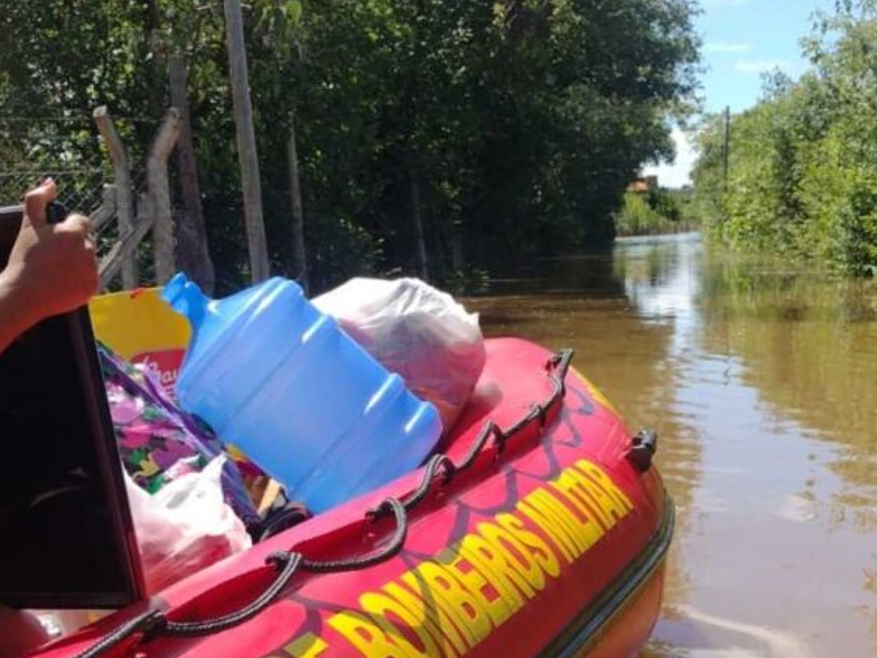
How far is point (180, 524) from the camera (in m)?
2.37
